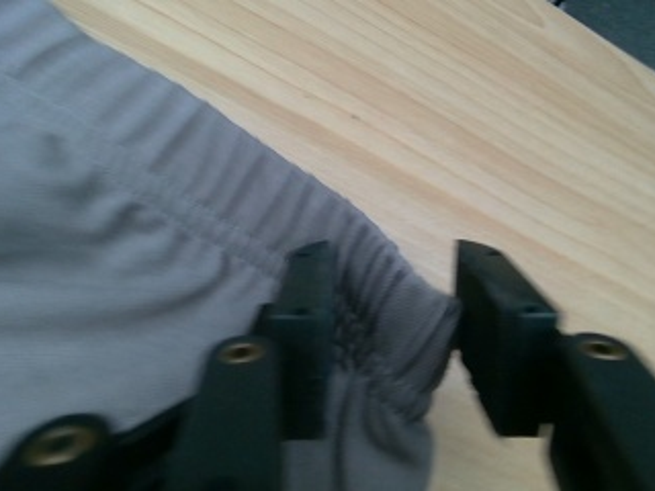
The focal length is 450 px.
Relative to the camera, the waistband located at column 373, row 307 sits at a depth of 11.1 centimetres.
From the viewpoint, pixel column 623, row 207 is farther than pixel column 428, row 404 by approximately 8.3 centimetres.
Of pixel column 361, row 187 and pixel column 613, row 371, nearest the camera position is pixel column 613, row 371.
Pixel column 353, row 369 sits 10.8 centimetres from the camera.
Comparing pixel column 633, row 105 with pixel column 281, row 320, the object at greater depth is pixel column 633, row 105.
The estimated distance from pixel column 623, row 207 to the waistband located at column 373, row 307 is 14.6 centimetres.
